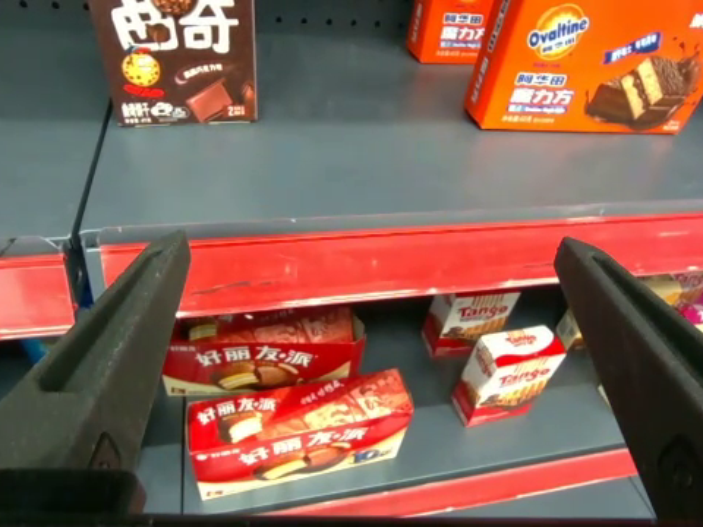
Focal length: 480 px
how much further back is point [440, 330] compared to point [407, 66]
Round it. 23 centimetres more distance.
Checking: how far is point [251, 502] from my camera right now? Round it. 51 centimetres or so.
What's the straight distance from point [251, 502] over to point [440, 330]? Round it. Straight line: 32 centimetres.
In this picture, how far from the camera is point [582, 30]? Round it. Estimated at 31 centimetres.
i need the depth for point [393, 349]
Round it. 67 centimetres or so.
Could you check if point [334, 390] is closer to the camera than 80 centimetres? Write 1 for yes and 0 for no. 1
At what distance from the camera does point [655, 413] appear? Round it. I'd estimate 8 centimetres.
